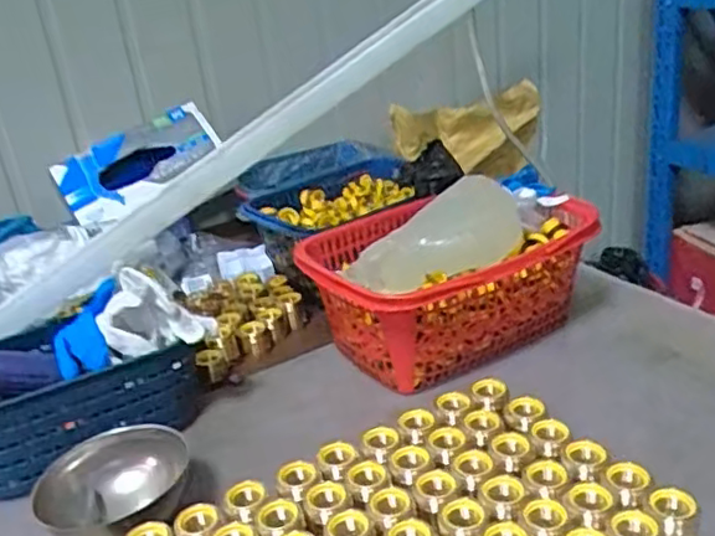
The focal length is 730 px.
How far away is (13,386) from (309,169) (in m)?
0.676

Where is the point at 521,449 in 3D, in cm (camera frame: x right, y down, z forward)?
(11.4, 12.6, 50.6)

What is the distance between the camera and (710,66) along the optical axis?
1.526 meters

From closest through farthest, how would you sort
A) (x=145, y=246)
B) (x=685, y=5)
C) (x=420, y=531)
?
(x=420, y=531), (x=145, y=246), (x=685, y=5)

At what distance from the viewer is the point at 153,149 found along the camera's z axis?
3.285 ft

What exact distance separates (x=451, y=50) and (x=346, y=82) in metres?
0.430

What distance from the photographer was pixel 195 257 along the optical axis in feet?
3.242

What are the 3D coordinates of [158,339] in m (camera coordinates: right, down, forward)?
(-0.174, 0.062, 0.640)

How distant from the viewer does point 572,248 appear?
2.294 ft

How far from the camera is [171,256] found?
94.6 centimetres

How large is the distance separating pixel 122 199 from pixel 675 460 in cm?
70.9

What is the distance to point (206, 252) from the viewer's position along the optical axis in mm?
976

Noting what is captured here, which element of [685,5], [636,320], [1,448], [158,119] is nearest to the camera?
[1,448]

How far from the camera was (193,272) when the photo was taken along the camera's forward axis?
37.25 inches

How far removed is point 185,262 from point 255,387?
1.019 feet

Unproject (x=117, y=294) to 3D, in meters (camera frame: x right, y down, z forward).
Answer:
(-0.211, 0.023, 0.642)

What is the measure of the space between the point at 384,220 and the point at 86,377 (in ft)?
1.144

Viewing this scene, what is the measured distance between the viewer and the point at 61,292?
2.405ft

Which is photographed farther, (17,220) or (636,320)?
(17,220)

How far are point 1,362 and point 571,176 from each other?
127.6 cm

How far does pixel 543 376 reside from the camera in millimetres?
681

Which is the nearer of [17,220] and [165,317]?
[165,317]

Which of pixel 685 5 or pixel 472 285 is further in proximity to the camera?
pixel 685 5
